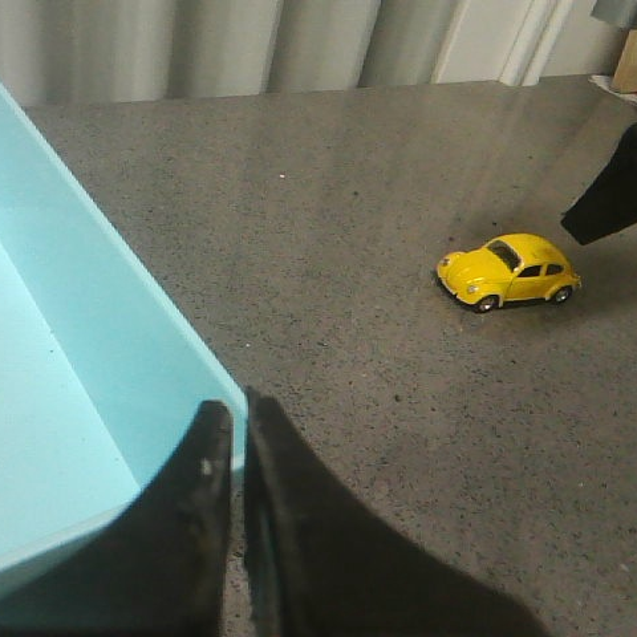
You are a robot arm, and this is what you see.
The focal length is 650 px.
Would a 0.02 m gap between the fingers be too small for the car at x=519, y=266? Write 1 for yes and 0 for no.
1
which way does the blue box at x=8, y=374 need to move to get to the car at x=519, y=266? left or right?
right
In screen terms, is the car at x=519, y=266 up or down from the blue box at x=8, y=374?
up
